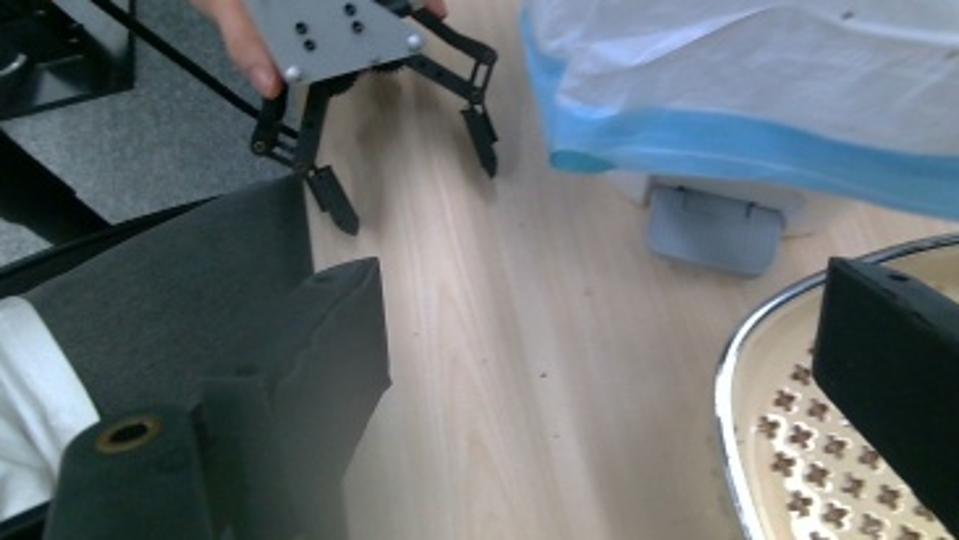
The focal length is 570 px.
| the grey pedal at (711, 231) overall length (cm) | 6.5 |
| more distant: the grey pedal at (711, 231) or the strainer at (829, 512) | grey pedal |
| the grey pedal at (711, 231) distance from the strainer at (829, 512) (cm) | 14.8 |
